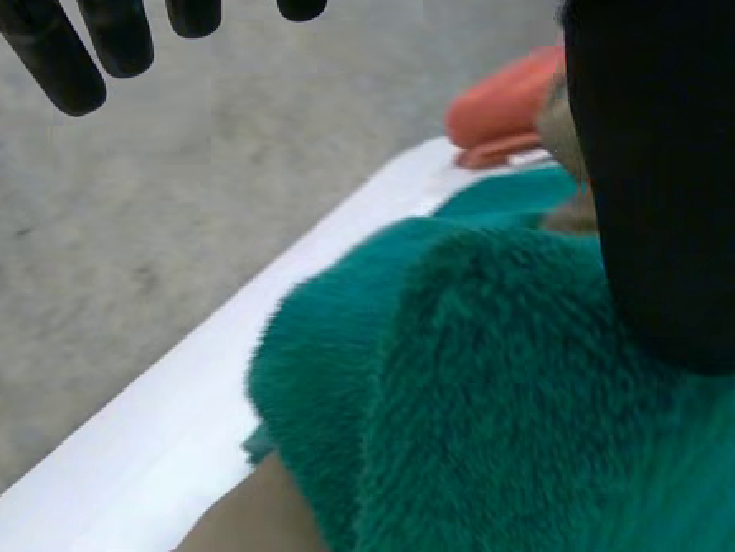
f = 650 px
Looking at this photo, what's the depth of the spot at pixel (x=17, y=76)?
The spot at pixel (x=17, y=76) sits about 55.0 cm away.
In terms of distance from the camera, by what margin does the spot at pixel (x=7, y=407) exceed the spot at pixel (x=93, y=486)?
Roughly 7.9 cm farther from the camera.
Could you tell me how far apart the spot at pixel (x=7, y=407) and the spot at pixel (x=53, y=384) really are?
About 4.2 cm.
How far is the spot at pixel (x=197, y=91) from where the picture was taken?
Approximately 68.8 cm.
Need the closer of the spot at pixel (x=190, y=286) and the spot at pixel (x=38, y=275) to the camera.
The nearer one is the spot at pixel (x=38, y=275).
